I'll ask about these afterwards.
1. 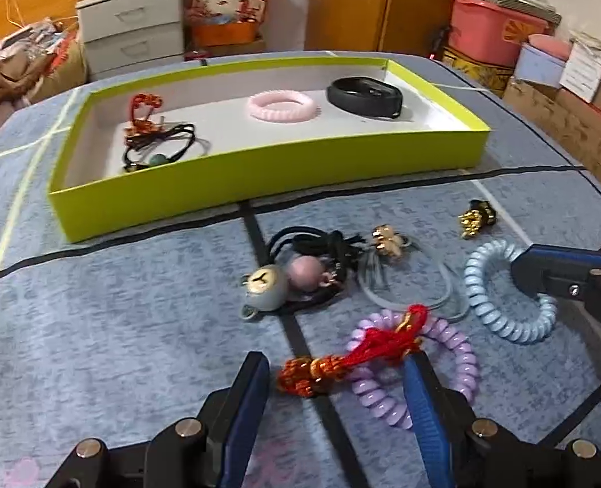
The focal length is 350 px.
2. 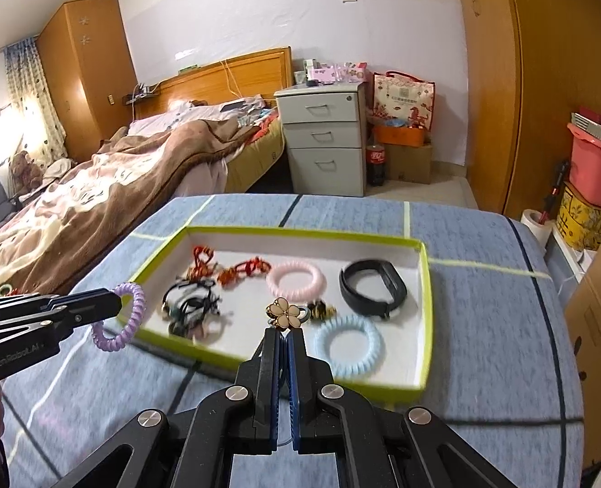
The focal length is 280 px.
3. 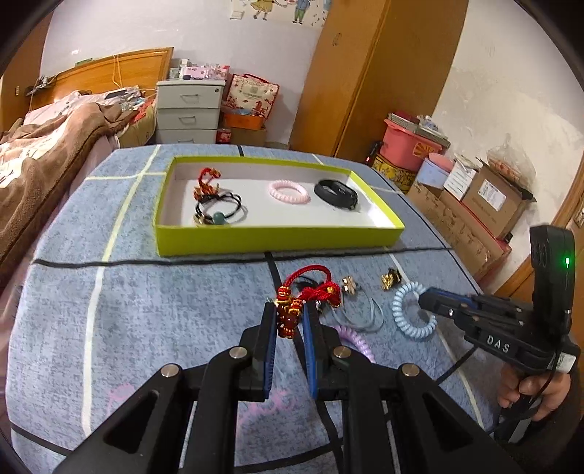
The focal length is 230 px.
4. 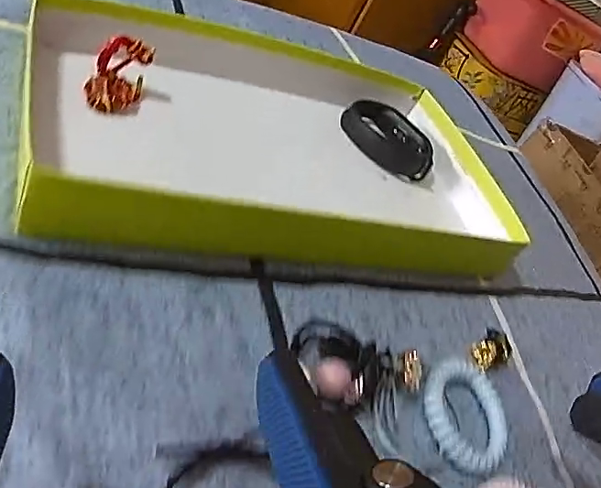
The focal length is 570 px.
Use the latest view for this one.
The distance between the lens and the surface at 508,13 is 1.066 m.
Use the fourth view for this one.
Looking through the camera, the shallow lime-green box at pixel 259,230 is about 0.223 m away.
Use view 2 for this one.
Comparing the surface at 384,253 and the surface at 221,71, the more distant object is the surface at 221,71.
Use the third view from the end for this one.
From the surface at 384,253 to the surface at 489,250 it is 0.135 m.
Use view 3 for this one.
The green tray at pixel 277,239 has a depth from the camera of 0.199 m.
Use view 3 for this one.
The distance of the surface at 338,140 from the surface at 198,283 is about 1.113 m.
